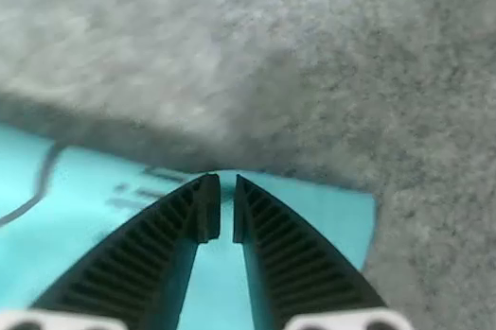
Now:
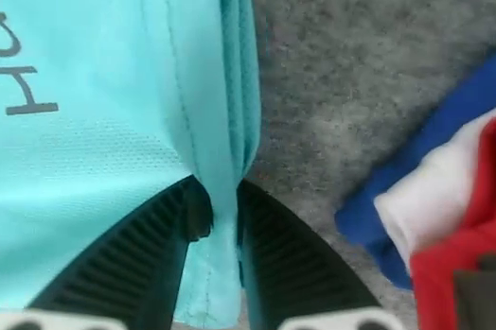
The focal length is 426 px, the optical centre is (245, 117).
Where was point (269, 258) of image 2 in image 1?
on the gripper
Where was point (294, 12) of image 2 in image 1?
[473, 257]
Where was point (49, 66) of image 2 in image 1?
hidden
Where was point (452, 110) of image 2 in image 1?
out of view
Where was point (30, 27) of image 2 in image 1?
hidden
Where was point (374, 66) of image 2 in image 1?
out of view
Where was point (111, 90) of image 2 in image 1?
hidden
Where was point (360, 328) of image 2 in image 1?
on the gripper
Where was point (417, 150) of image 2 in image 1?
out of view
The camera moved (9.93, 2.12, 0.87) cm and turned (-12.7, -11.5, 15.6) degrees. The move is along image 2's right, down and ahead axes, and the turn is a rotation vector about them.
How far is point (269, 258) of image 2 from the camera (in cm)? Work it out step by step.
In image 1: it moves with the camera, so can't triangulate
Depth ≈ 9.6 cm
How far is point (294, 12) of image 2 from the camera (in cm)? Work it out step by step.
In image 1: (473, 257)
Lens distortion: small
With the camera's turn undone = (473, 257) rotated by (12.7, 11.5, -15.6) degrees = (608, 87)
Disparity in x = 608 - 294 = 314 px
Pixels from centre = 608 - 245 = 363 px
Depth = (focal length * move right - pixels from centre * move ahead) / disparity = (426 * 9.93 - 363 * 0.87) / 314 = (4230.18 - 315.81) / 314 = 3914.37 / 314 = 12.5 cm
